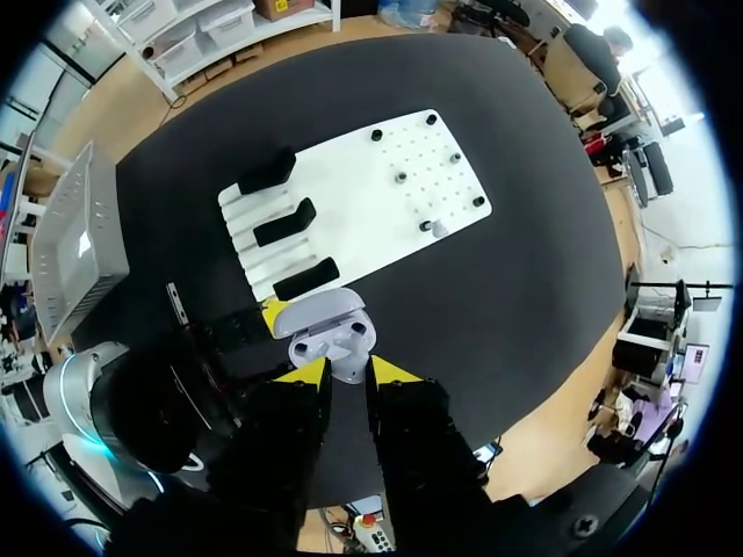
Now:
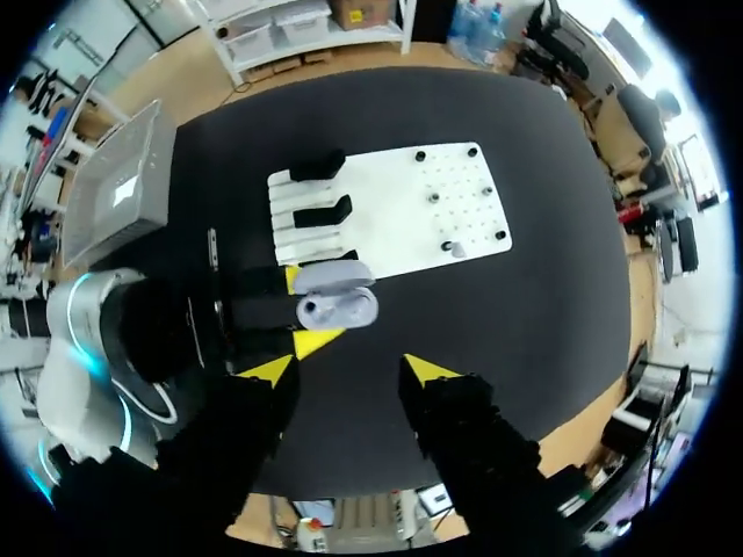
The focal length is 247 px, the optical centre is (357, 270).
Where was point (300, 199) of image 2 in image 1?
[256, 212]
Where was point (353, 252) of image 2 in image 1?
[329, 259]
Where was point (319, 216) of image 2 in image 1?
[282, 227]
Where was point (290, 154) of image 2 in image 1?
[236, 166]
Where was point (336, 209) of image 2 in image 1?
[298, 215]
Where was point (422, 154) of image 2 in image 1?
[378, 133]
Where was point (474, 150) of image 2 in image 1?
[432, 116]
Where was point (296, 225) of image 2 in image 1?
[259, 243]
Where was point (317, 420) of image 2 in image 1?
[337, 432]
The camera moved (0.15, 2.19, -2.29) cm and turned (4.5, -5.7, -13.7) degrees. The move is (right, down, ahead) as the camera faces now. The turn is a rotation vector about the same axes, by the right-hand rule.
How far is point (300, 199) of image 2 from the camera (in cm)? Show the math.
Same point in image 1: (256, 212)
Lens distortion: too large to triangulate
Depth by eye ≈ 28.5 cm
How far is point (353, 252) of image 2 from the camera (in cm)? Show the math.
Same point in image 1: (329, 259)
Lens distortion: small
With the camera's turn undone = (329, 259) rotated by (-4.5, 5.7, 13.7) degrees = (355, 275)
Shift in y = 275 - 252 = 23 px
Pixels from centre = 275 - 270 = 5 px
Depth = (focal length * move down - pixels from centre * move ahead) / shift = (247 * 2.19 - 5 * (-2.29)) / 23 = (540.93 - (-11.45)) / 23 = 552.38 / 23 = 24.0 cm
